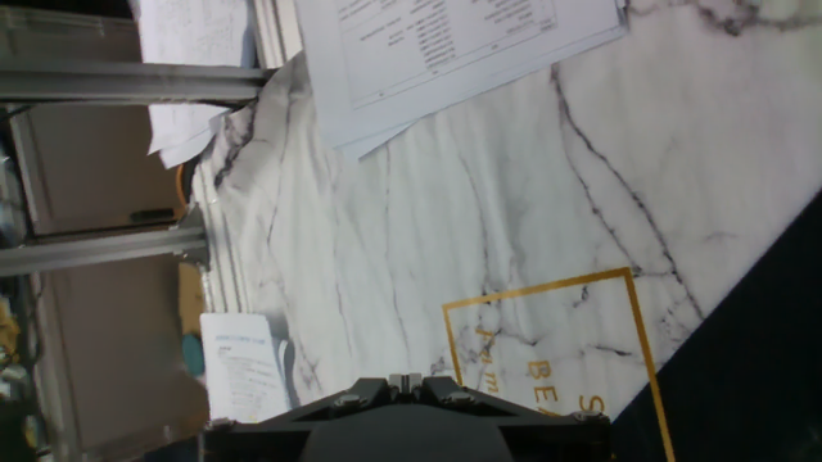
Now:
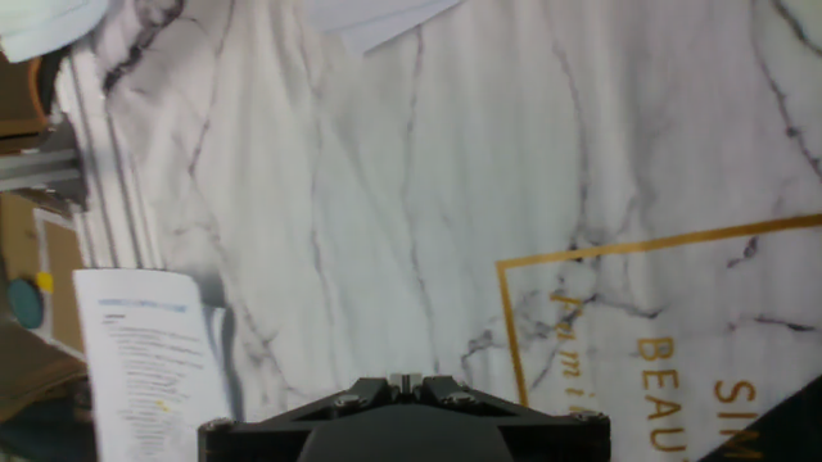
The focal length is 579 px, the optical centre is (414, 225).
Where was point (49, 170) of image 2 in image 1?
[186, 240]
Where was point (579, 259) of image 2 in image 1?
[489, 302]
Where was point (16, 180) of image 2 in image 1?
[166, 247]
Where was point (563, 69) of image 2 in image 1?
[466, 170]
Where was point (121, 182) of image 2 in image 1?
[229, 250]
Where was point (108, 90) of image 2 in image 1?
[217, 187]
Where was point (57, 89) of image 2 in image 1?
[193, 186]
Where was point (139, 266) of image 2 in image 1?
[239, 311]
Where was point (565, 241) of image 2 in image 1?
[479, 289]
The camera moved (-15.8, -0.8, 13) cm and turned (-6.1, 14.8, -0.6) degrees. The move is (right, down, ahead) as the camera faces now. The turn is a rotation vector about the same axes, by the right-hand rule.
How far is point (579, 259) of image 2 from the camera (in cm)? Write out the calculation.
Match in image 1: (489, 302)
Lens distortion: small
Without the rotation = (489, 302) rotated by (6.1, -14.8, 0.6) degrees = (338, 240)
Disparity in x = 338 - 579 = -241 px
Pixels from centre = 338 - 414 = -76 px
Depth = (focal length * move right - pixels from centre * move ahead) / disparity = (579 * (-15.8) - (-76) * 13) / (-241) = (-9148.2 - (-988)) / (-241) = -8160.2 / (-241) = 33.9 cm
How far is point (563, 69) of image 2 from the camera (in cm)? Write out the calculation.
Match in image 1: (466, 170)
Lens distortion: small
Without the rotation = (466, 170) rotated by (6.1, -14.8, 0.6) degrees = (316, 105)
Disparity in x = 316 - 563 = -247 px
Pixels from centre = 316 - 414 = -98 px
Depth = (focal length * move right - pixels from centre * move ahead) / disparity = (579 * (-15.8) - (-98) * 13) / (-247) = (-9148.2 - (-1274)) / (-247) = -7874.2 / (-247) = 31.9 cm
